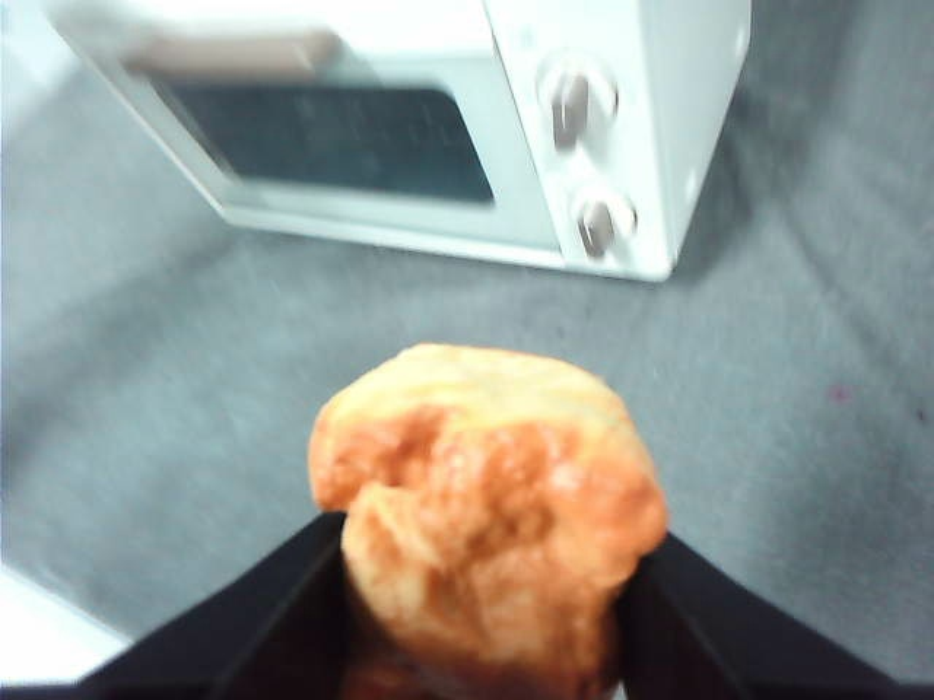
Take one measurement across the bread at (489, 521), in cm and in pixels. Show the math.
Physical span ≈ 4.3 cm
Edge pixels: (347, 519), (666, 524)
Span in the image = √((666 - 347)² + (524 - 519)²) = 319 px
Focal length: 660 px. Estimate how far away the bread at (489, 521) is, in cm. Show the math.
Distance = focal length · physical span / span in the image = 660 · 4.3 / 319 = 8.9 cm
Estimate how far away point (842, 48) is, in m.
0.470
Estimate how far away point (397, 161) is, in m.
0.394
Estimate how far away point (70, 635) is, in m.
0.402
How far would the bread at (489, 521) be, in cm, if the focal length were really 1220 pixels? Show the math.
Distance = focal length · physical span / span in the image = 1220 · 4.3 / 319 = 16.4 cm
